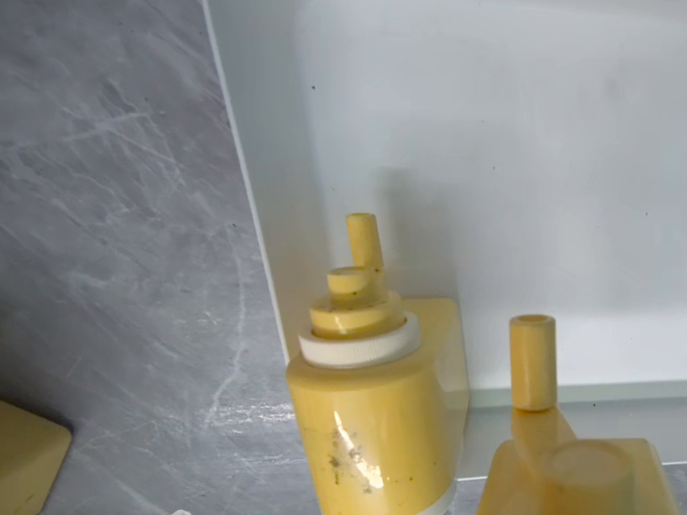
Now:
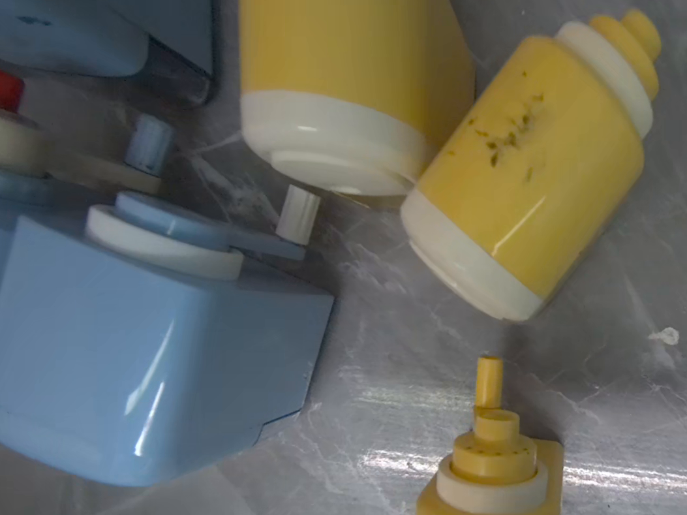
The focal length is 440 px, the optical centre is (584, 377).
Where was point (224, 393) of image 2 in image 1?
out of view
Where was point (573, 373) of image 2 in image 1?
out of view
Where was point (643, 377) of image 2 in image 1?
out of view
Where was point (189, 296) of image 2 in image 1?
out of view
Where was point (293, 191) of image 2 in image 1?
out of view
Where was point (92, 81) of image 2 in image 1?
out of view
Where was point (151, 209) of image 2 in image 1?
out of view
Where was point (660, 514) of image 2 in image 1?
out of view
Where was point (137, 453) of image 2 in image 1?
out of view
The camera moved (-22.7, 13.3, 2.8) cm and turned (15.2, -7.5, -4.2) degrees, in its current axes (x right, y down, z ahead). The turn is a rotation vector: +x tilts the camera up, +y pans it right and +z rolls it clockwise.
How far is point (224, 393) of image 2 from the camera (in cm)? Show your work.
Match in image 1: out of view, so can't triangulate
Depth by eye ≈ 14.1 cm
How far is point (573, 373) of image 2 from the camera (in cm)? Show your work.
Match in image 1: out of view, so can't triangulate
Depth by eye ≈ 20.5 cm
